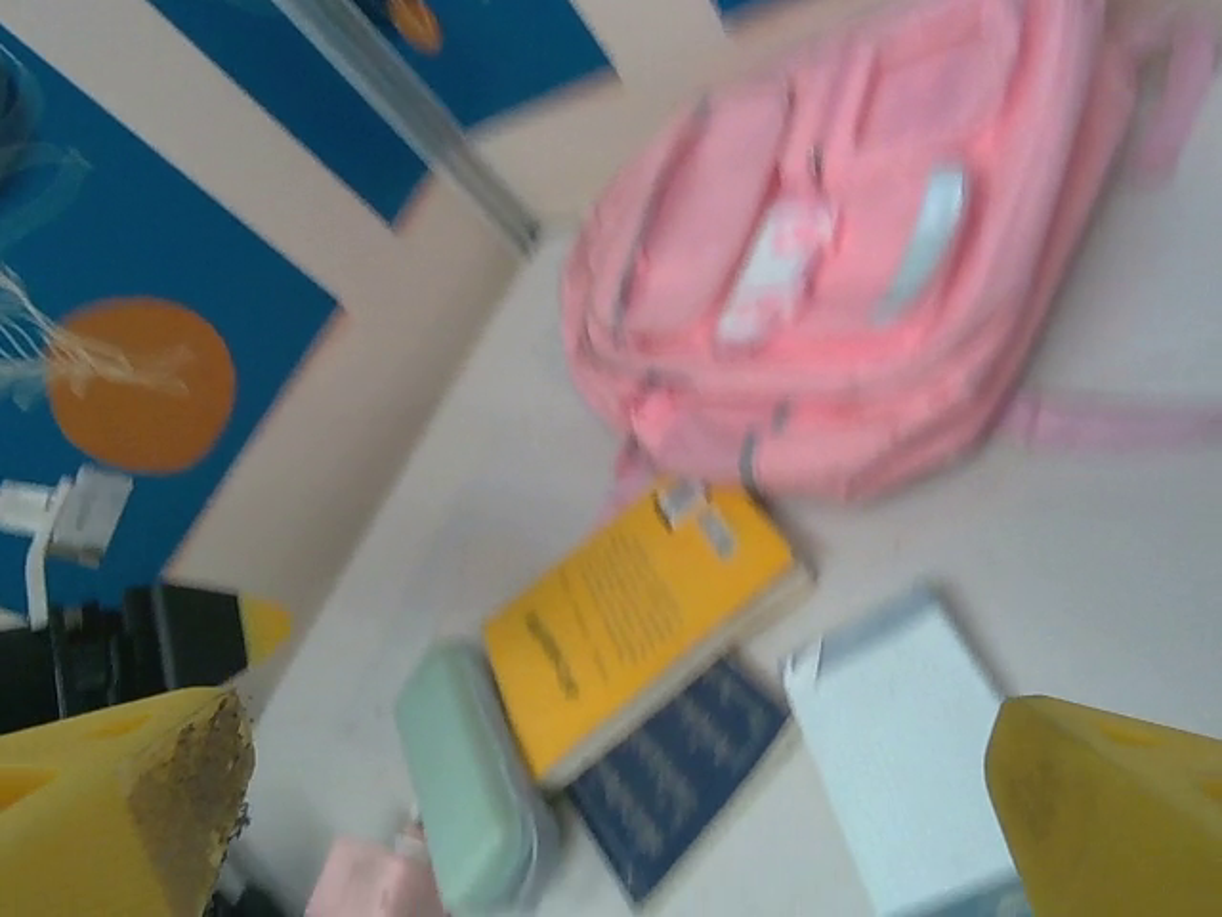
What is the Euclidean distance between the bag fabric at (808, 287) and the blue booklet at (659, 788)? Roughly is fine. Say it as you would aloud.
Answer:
three hundred thirteen millimetres
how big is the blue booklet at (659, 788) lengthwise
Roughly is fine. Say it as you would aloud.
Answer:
one hundred twenty-seven millimetres
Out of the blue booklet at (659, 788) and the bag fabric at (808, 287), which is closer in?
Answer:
the blue booklet
